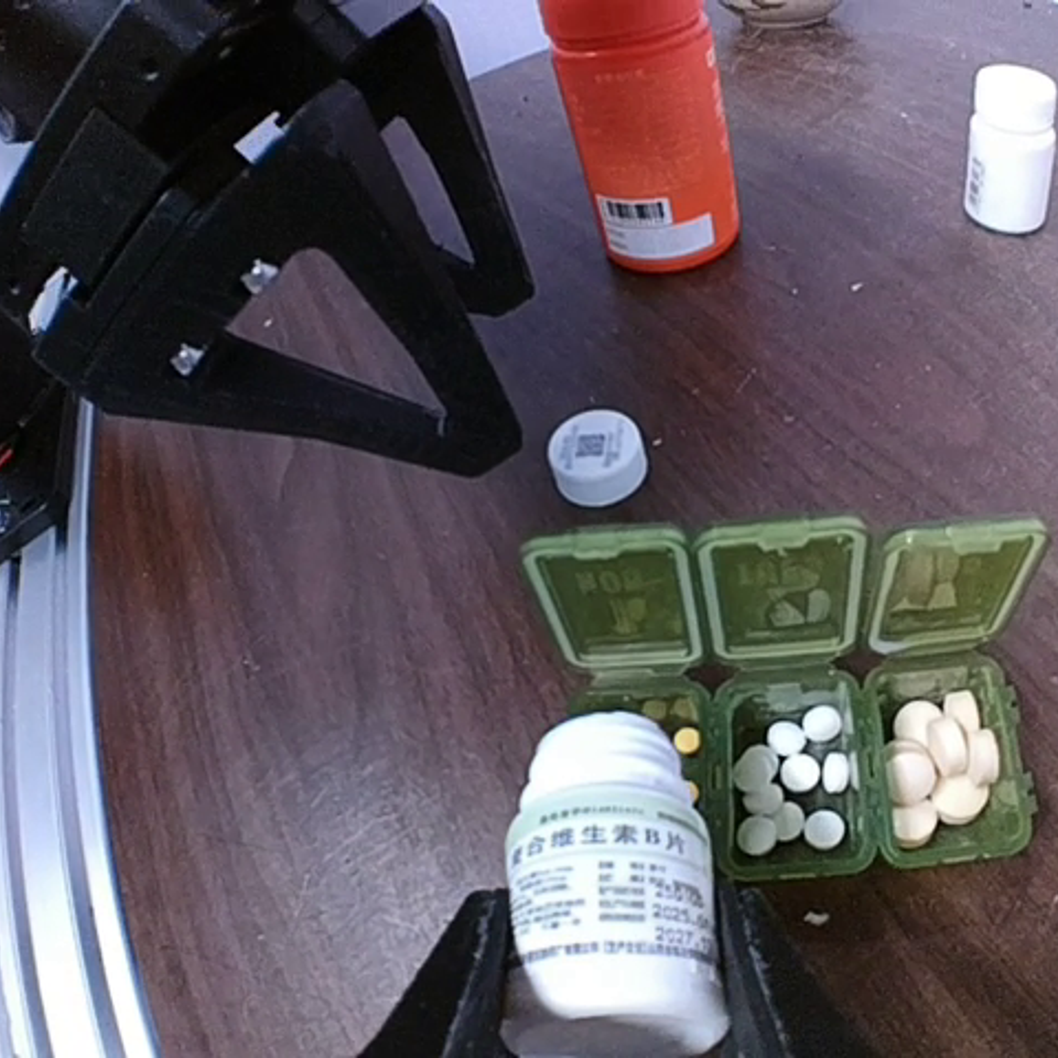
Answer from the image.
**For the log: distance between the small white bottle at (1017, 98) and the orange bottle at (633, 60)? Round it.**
0.13 metres.

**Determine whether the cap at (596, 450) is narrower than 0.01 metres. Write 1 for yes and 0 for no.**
0

